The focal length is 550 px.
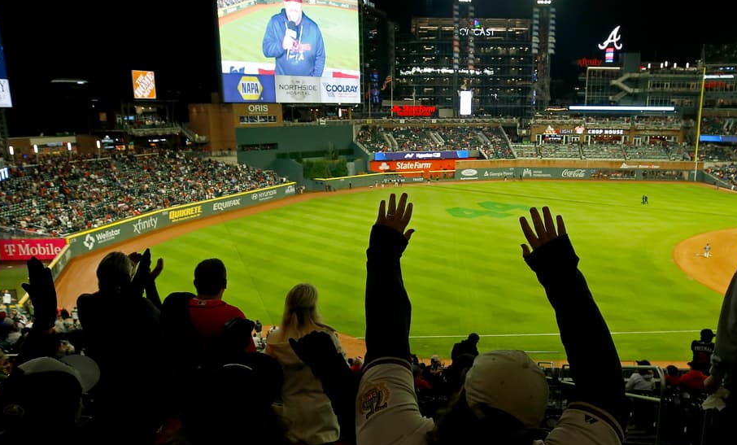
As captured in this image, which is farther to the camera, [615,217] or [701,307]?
[615,217]

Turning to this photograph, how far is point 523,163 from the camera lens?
62.8m

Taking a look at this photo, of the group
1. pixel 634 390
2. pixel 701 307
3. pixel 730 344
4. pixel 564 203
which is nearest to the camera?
pixel 730 344

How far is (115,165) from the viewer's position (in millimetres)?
42572

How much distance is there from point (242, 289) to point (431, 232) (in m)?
13.4

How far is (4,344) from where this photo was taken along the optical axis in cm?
973

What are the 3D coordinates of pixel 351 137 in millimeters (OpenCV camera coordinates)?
(-1629, -9190, 60077)

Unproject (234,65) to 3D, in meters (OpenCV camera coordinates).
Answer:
(-10.45, -12.50, 45.14)

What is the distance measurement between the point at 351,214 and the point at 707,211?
26707 millimetres

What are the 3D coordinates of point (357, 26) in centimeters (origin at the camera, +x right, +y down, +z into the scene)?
(-88, -1840, 5185)

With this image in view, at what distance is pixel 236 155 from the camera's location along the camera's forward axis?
51544 millimetres

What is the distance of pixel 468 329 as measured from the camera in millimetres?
19337

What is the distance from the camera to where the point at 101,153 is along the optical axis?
48.0 meters

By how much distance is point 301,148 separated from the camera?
55402 mm

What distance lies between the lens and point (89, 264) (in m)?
28.3

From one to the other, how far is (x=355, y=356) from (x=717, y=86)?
73.7 metres

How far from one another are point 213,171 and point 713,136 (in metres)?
58.0

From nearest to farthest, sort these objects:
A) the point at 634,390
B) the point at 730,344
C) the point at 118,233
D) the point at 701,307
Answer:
1. the point at 730,344
2. the point at 634,390
3. the point at 701,307
4. the point at 118,233

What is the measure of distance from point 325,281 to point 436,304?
17.9ft

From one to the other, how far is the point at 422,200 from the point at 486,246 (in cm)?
1557

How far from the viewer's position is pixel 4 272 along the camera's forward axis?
2639 centimetres

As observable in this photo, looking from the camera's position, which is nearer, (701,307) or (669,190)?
(701,307)

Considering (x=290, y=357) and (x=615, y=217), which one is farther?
(x=615, y=217)
